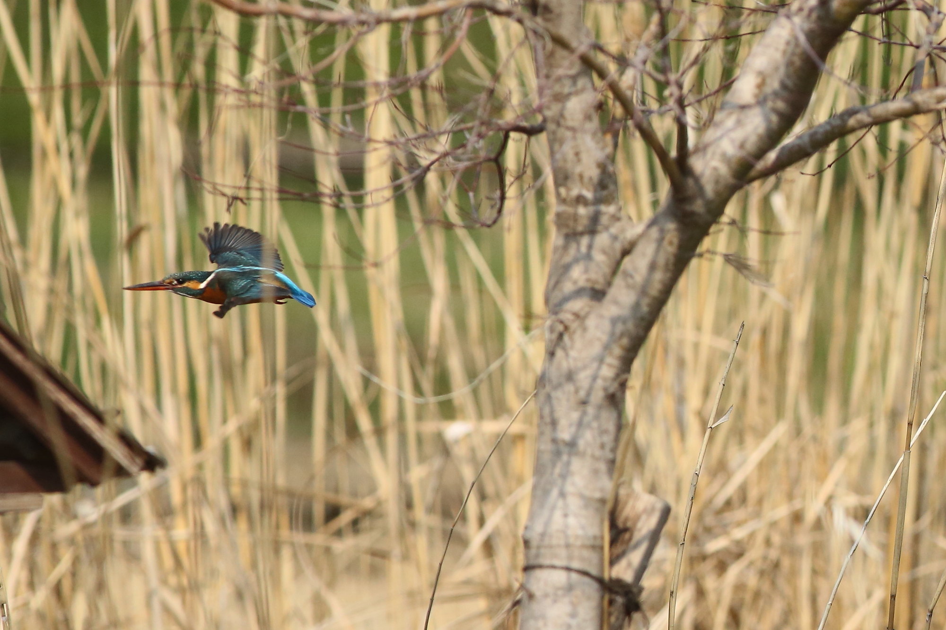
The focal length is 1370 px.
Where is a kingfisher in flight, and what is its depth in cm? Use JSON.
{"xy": [233, 273], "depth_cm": 109.7}
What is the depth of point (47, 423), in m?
1.631
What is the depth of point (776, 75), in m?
1.604
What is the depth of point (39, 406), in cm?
163.6
